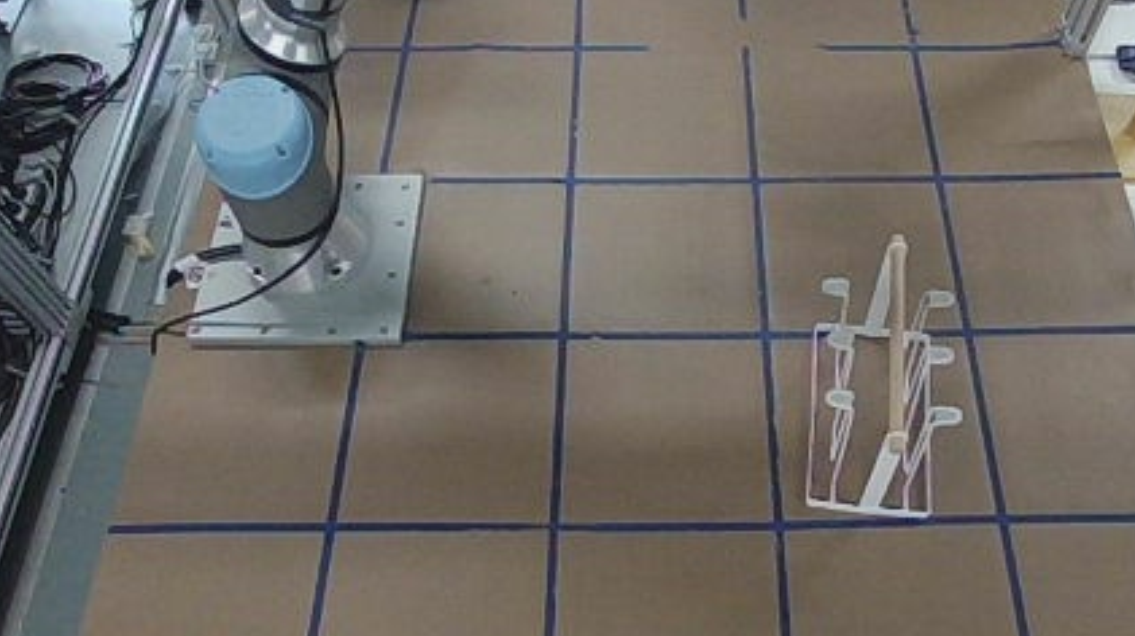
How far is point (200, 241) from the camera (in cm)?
124.4
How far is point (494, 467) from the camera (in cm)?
109.4
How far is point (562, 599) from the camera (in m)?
1.02
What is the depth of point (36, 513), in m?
1.95
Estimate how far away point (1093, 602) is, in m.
1.01
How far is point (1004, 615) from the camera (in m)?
1.01
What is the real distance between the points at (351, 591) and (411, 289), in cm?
37.5
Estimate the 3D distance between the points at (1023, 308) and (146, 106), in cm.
201.2
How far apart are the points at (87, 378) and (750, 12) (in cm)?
155.7
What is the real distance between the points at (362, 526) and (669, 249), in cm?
49.6
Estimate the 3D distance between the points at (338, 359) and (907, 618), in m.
0.70
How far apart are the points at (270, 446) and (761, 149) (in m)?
0.72
